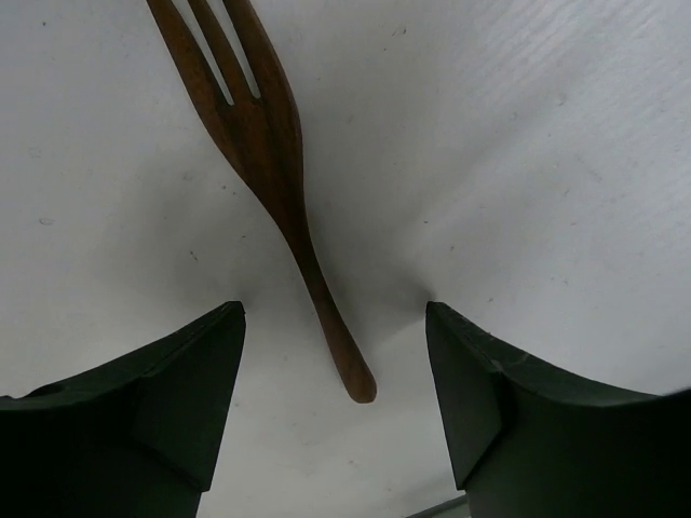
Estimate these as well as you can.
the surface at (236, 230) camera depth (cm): 13.0
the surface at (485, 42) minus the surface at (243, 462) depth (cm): -13.8
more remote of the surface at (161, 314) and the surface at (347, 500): surface at (347, 500)
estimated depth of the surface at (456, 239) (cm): 13.2
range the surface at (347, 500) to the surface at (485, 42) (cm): 26.4
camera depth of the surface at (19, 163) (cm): 11.7
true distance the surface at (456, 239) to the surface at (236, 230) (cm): 6.8
